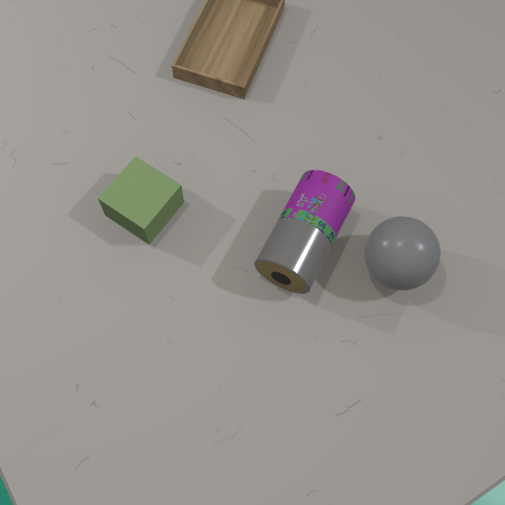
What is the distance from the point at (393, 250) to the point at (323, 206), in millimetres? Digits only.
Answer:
44
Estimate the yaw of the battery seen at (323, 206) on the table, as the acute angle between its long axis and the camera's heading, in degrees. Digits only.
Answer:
24
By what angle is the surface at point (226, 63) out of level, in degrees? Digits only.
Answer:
0
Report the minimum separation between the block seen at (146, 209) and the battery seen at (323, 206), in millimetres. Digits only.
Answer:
57
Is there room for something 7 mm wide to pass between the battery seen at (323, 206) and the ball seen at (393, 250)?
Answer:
Yes.
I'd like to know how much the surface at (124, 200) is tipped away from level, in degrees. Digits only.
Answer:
0
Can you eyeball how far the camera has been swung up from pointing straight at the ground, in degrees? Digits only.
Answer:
23
